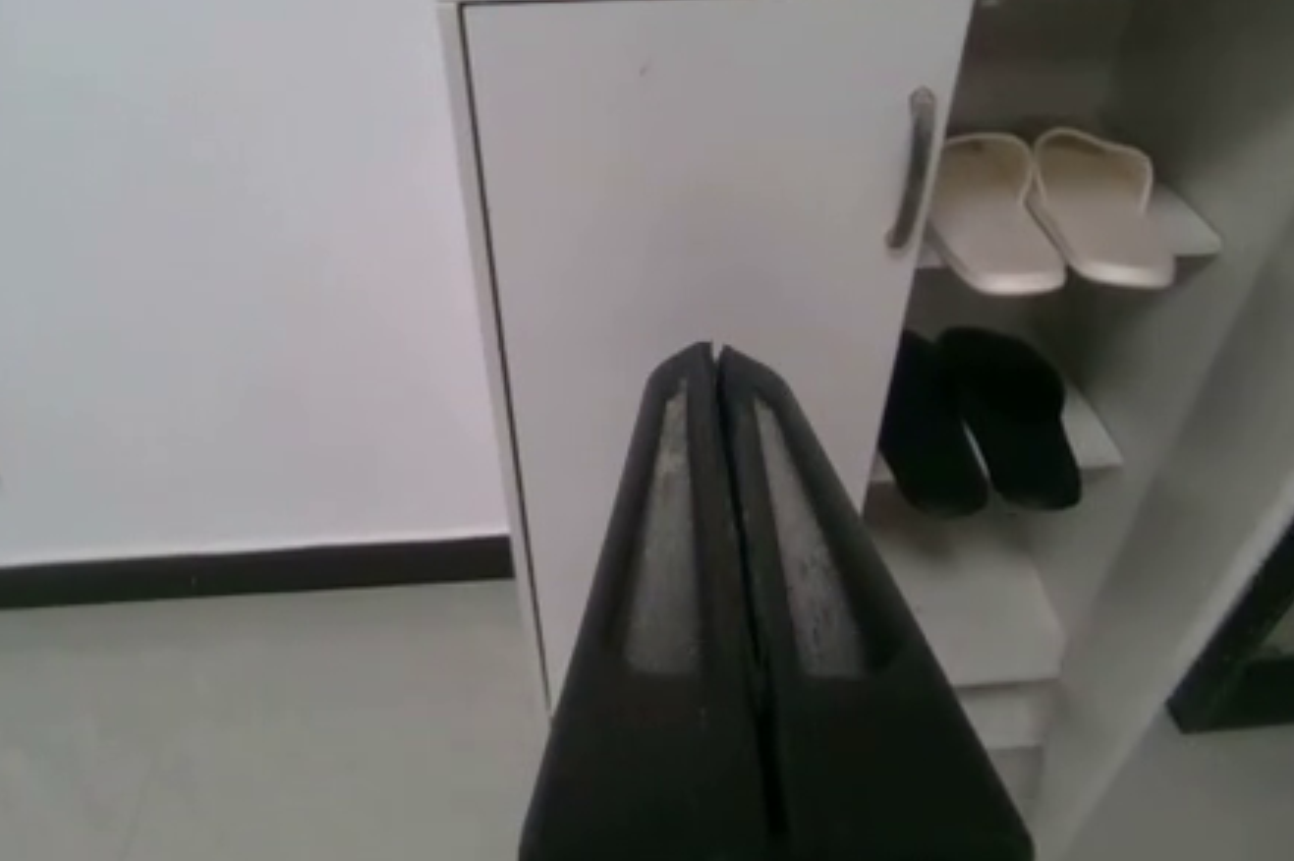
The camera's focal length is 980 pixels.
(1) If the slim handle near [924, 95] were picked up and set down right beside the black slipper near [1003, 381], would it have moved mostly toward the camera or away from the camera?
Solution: away from the camera
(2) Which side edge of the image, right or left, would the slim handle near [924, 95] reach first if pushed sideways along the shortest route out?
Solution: right
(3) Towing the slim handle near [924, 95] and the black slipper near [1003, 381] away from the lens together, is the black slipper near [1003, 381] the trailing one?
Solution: no
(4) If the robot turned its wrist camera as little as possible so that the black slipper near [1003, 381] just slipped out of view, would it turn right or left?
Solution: left
